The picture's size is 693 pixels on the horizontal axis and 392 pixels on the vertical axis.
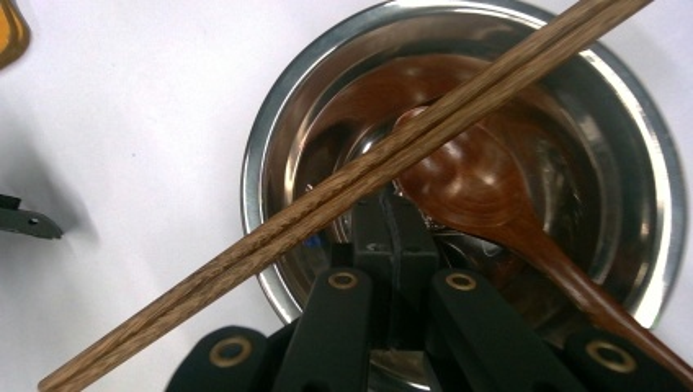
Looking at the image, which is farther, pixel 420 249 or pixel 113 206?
pixel 113 206

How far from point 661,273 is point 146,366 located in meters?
0.196

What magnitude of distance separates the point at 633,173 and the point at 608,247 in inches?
0.99

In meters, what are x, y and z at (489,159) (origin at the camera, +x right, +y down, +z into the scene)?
(0.057, -0.015, 0.140)

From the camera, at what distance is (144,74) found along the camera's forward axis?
0.603ft

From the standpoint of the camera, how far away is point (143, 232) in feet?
0.551

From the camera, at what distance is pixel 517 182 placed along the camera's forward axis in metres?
0.134

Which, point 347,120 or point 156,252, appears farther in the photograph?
point 156,252

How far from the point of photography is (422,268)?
0.075 metres

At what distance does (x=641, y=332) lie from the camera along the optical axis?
0.075 metres

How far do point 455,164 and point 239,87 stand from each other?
0.368 ft

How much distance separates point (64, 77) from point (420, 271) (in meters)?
0.214

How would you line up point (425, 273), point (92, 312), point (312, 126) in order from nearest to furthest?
point (425, 273)
point (312, 126)
point (92, 312)

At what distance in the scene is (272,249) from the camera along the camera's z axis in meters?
0.106

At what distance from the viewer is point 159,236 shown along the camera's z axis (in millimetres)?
167

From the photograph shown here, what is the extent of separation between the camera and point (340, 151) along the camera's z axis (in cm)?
15.0

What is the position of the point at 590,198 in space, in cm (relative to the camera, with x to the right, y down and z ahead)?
(8.7, 0.1, 12.5)

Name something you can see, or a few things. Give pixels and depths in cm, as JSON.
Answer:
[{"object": "dark wooden spoon", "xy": [481, 191], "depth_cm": 13.6}]
